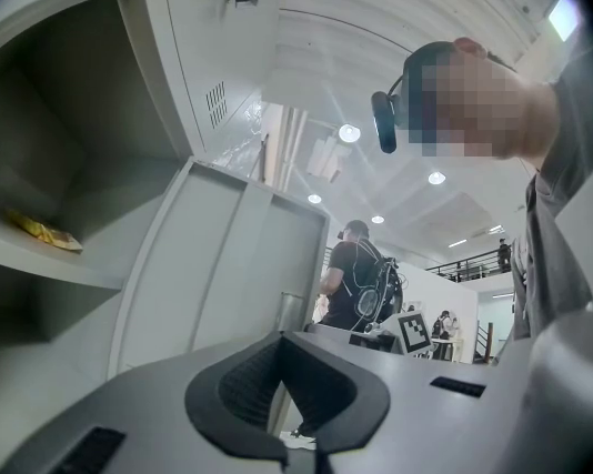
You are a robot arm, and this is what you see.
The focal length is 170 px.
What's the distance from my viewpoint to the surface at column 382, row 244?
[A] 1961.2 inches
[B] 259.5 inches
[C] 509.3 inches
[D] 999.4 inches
[B] 259.5 inches

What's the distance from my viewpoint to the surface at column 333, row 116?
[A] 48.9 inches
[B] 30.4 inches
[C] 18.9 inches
[A] 48.9 inches

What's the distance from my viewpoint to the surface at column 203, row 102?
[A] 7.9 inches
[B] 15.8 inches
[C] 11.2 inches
[A] 7.9 inches

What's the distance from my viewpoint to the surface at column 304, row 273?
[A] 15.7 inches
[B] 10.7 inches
[B] 10.7 inches

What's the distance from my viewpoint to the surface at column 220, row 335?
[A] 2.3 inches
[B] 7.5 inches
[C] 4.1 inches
[B] 7.5 inches

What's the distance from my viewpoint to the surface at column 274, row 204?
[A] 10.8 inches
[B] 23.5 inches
[A] 10.8 inches

